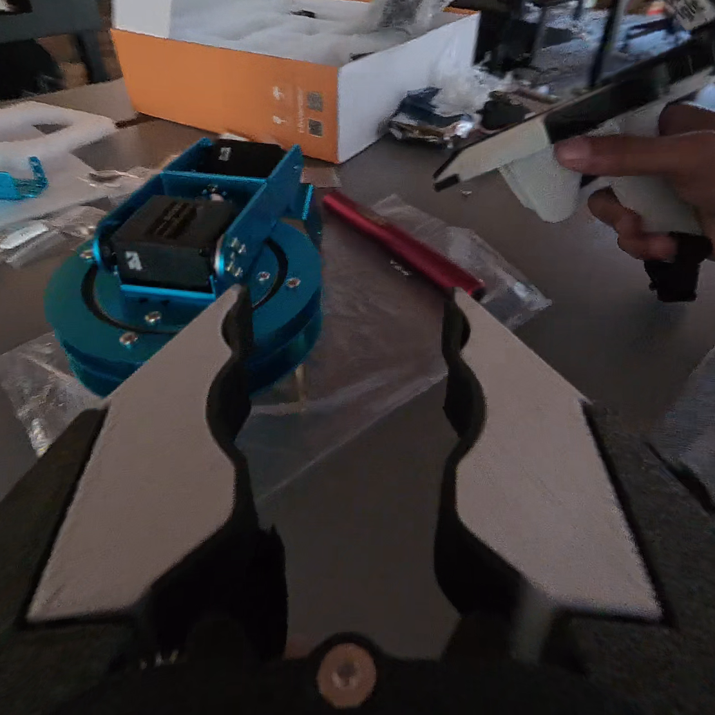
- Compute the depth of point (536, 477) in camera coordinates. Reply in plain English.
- The distance from the camera to point (536, 477) is 79 mm.
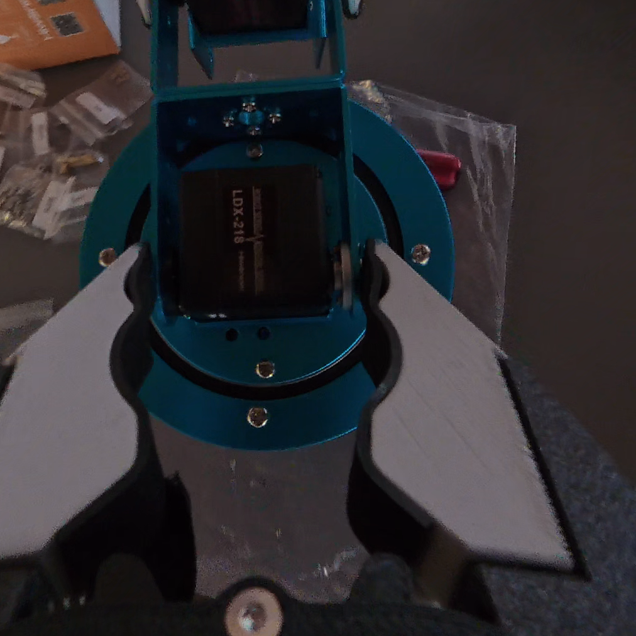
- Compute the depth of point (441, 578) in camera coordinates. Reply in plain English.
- The distance from the camera to point (441, 578) is 70 mm.
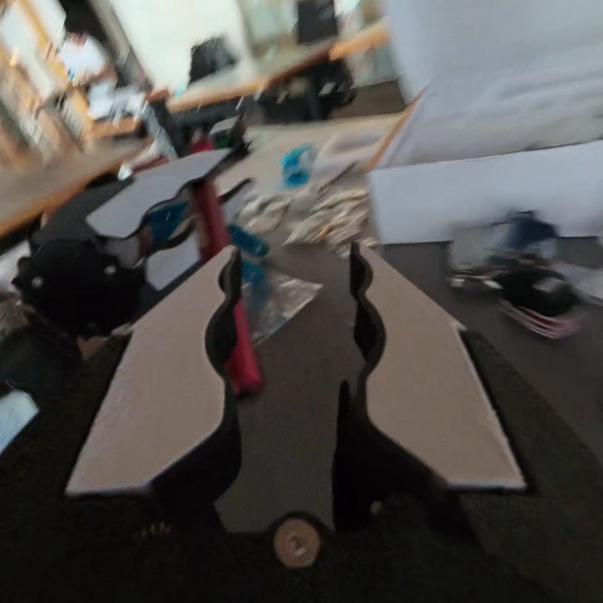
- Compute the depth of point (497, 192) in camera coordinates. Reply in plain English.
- The distance from the camera to point (497, 192) is 348 mm.
